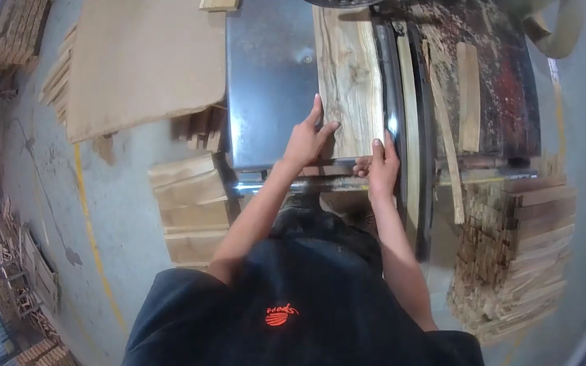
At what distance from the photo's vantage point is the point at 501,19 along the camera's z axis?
0.41 metres

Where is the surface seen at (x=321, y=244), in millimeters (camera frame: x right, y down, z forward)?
(47, 102, 411)

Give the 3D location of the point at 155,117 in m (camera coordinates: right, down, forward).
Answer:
(-0.396, -0.187, 0.638)

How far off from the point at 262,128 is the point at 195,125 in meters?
0.86

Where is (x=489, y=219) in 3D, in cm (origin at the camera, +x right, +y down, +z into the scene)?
(89.7, 17.5, 89.3)

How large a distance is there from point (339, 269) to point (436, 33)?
1.917 ft

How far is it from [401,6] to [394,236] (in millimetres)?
532

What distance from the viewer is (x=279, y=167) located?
0.49 m

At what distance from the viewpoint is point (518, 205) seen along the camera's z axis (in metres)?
0.68

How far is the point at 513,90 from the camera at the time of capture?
456mm

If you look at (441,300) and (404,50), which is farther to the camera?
(441,300)

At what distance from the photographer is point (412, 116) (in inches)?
18.63

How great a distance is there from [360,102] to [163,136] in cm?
143.9

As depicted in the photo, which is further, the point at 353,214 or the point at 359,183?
the point at 353,214

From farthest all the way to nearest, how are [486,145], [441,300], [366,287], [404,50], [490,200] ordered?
[441,300] → [490,200] → [486,145] → [404,50] → [366,287]

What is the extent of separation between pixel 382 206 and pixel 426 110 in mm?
235

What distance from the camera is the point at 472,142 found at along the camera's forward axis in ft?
1.60

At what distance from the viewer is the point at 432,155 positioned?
1.633 feet

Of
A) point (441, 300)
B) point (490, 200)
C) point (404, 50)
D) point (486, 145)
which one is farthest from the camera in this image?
point (441, 300)

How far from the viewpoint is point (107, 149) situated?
1536 millimetres

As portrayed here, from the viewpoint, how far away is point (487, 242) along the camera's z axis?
2.936 ft

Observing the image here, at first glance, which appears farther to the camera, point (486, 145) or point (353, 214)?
point (353, 214)

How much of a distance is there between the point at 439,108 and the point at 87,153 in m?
2.28
